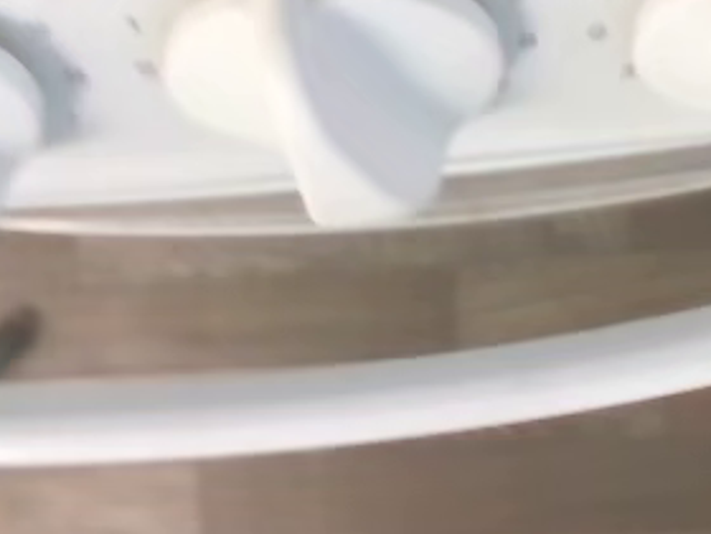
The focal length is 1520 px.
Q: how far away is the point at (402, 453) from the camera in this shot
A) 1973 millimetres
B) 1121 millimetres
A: B
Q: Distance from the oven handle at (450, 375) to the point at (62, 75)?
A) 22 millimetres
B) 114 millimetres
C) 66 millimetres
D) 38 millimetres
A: B
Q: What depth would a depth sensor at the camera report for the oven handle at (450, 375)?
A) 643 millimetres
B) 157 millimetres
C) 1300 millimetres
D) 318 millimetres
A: D
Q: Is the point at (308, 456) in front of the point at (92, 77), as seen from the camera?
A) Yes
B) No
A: B
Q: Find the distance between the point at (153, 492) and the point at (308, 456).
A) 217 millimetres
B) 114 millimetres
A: B
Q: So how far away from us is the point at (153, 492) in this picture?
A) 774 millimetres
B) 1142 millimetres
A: B
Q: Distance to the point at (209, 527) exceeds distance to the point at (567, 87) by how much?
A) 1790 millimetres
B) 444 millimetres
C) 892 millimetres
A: C
